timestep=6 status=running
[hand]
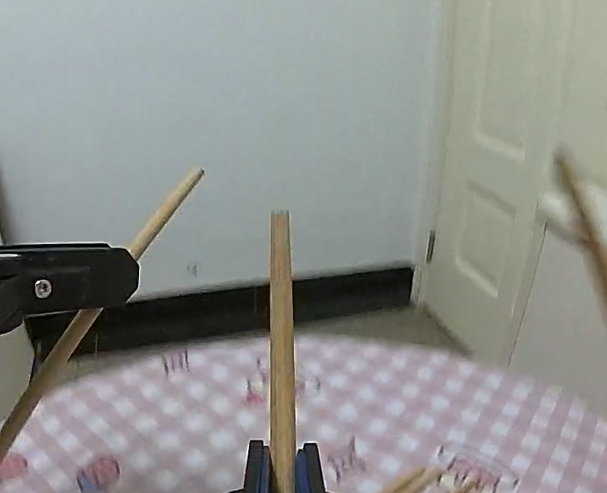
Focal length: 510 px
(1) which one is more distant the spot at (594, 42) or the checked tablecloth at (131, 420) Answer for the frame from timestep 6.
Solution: spot at (594, 42)
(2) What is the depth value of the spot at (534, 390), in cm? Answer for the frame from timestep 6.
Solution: 35
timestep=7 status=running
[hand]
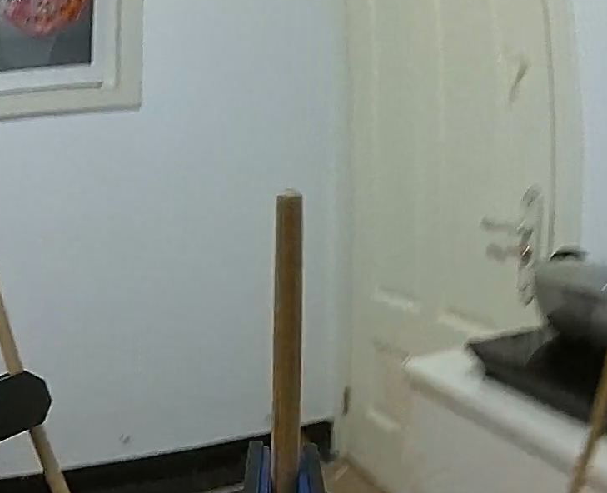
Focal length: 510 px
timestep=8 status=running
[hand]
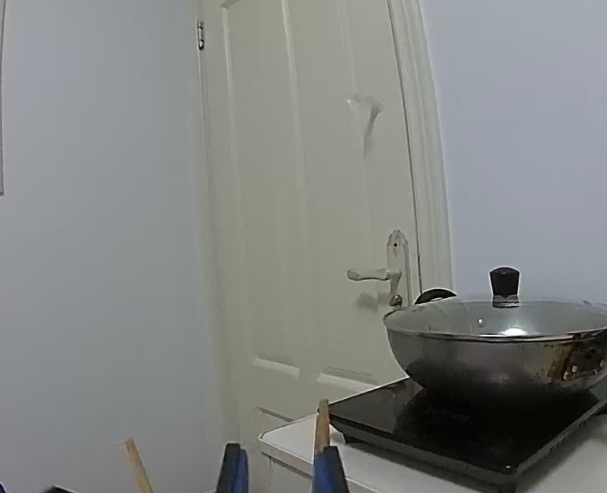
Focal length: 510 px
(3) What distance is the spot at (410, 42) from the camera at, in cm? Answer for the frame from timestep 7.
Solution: 139
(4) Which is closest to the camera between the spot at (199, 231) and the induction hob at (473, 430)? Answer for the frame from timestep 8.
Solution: induction hob at (473, 430)
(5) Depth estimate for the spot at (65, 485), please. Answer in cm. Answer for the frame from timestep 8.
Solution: 139
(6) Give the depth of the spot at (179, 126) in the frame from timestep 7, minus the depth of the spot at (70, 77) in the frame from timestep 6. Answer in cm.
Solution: 28
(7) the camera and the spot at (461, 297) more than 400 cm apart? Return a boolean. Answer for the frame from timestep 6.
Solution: False
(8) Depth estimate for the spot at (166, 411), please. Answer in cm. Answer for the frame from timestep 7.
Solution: 163
